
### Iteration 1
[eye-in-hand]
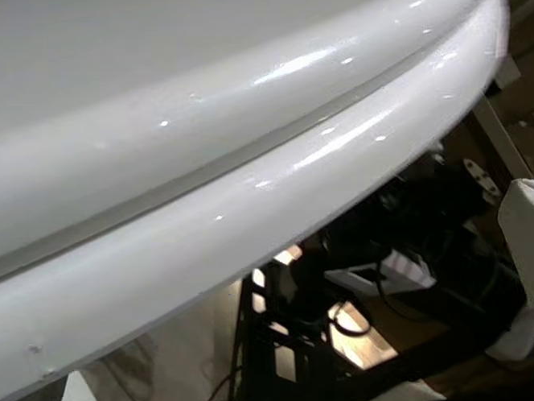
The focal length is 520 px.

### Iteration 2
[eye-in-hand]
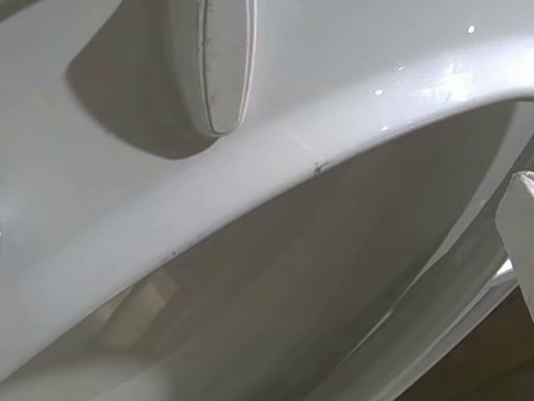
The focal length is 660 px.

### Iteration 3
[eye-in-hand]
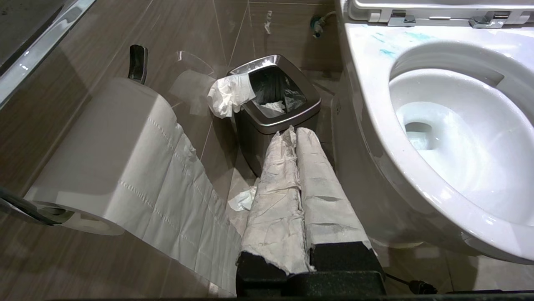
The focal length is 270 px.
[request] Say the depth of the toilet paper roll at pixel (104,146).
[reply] 17.5 cm.
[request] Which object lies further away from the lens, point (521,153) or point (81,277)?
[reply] Point (521,153).
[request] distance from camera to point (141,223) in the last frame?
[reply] 19.1 cm.
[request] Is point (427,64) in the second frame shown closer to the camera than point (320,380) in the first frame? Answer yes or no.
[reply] Yes.
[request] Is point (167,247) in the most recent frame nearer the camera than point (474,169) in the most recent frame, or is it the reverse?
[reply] Point (167,247) in the most recent frame.
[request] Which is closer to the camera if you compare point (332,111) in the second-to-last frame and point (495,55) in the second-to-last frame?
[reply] Point (332,111) in the second-to-last frame.
